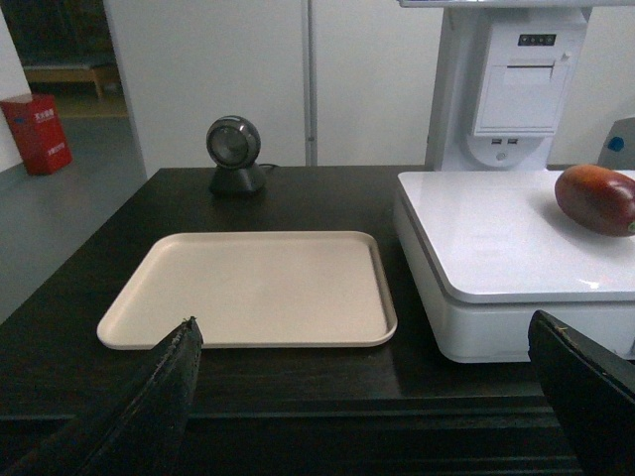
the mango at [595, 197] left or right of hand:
right
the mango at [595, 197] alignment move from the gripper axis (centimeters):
right 25, then down 8
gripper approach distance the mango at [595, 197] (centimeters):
27
